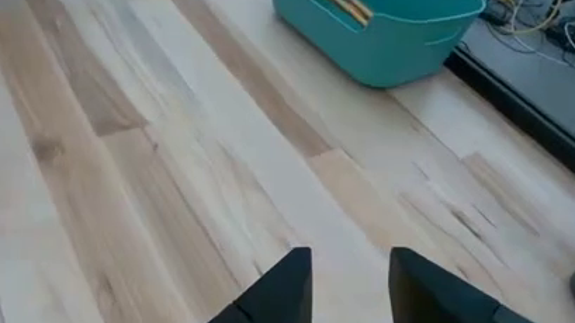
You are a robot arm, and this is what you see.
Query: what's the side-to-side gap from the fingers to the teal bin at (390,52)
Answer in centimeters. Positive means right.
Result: 5.8
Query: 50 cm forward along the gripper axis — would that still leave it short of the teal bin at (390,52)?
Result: no
